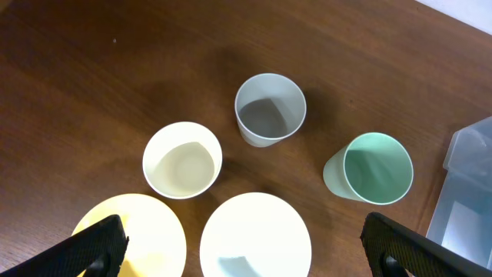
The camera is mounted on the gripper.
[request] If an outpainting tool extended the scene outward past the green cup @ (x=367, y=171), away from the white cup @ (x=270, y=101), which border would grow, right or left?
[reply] right
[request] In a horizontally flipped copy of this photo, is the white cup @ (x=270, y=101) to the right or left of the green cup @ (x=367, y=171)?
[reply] right
